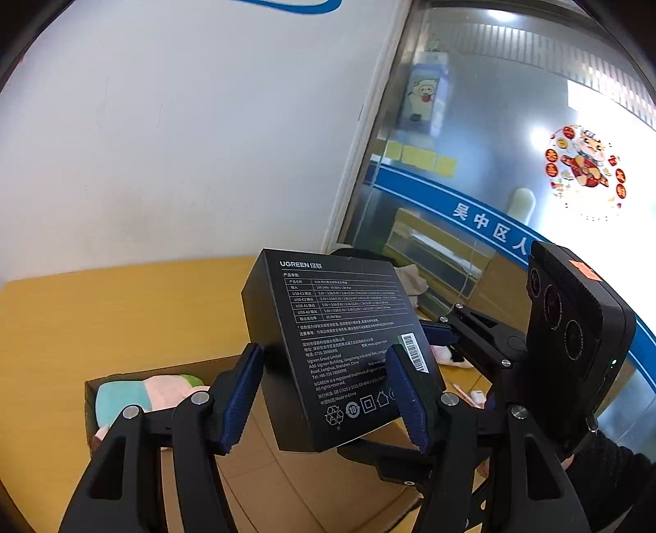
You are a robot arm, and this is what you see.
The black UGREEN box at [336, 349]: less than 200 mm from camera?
Yes
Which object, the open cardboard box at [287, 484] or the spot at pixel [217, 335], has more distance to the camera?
The farther one is the spot at pixel [217, 335].
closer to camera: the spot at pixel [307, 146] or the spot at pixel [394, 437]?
The spot at pixel [394, 437].
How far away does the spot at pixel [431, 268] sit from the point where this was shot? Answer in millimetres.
Depth: 847 mm.
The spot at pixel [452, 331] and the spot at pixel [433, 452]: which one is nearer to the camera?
The spot at pixel [433, 452] is nearer the lens.
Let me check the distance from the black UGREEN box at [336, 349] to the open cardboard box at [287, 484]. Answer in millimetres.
I'd say 318 mm.
